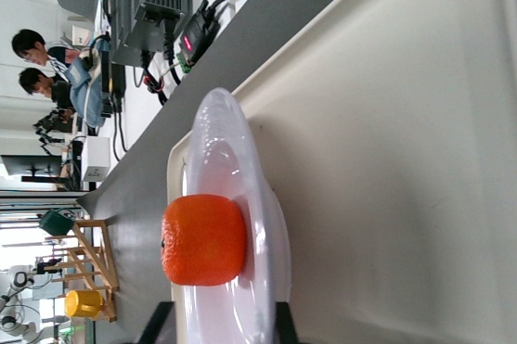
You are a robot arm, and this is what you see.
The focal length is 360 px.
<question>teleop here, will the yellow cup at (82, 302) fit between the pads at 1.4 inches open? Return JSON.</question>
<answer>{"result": false}</answer>
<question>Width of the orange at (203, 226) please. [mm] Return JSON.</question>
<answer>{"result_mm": 55}</answer>
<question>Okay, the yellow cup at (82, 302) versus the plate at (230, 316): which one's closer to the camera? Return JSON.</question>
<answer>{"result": "plate"}</answer>
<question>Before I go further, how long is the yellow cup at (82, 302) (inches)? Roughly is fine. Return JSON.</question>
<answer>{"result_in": 4}</answer>
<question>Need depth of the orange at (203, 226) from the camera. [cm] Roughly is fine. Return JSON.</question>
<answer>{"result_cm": 23}</answer>
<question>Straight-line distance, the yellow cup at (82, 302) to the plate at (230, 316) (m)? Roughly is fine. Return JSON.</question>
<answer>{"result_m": 0.76}</answer>
